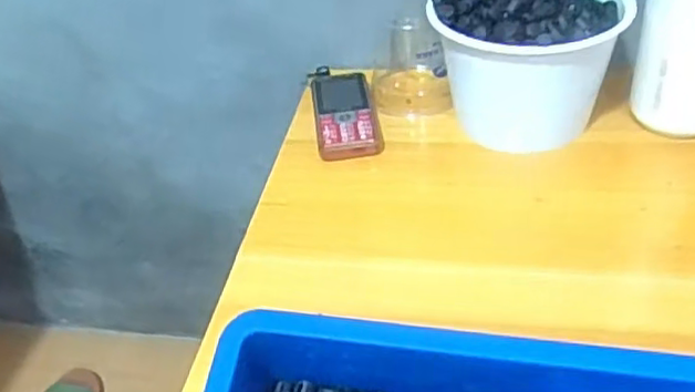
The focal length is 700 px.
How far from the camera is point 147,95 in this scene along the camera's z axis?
83.8 cm

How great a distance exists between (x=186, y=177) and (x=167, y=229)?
0.390 ft

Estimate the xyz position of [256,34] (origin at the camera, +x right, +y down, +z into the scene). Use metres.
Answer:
(-0.100, -0.177, 0.772)

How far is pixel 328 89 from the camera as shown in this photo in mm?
711

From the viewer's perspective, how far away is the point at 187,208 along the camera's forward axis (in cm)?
97.8

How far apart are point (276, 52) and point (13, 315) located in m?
0.76

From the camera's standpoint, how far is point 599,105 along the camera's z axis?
0.67 meters

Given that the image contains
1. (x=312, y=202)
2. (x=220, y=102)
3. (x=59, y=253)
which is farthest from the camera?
(x=59, y=253)

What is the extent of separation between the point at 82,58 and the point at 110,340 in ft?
1.79

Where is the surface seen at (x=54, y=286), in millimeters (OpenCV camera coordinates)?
(-479, 148, 1151)

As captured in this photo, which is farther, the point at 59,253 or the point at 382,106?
the point at 59,253

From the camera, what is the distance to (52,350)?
1.15 meters

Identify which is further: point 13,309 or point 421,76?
point 13,309

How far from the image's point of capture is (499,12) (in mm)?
571

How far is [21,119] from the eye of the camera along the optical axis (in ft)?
2.97

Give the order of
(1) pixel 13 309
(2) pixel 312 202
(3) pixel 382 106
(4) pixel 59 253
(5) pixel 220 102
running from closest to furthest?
(2) pixel 312 202
(3) pixel 382 106
(5) pixel 220 102
(4) pixel 59 253
(1) pixel 13 309

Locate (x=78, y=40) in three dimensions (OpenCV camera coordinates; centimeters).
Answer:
(-30.9, -17.8, 80.6)

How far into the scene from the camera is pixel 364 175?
66.1cm

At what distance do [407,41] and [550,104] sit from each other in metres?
0.18

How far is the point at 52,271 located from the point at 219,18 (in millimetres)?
595

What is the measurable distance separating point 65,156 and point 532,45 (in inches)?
25.80

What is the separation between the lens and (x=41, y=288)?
115.4 centimetres

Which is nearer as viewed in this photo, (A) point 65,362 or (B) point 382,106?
(B) point 382,106
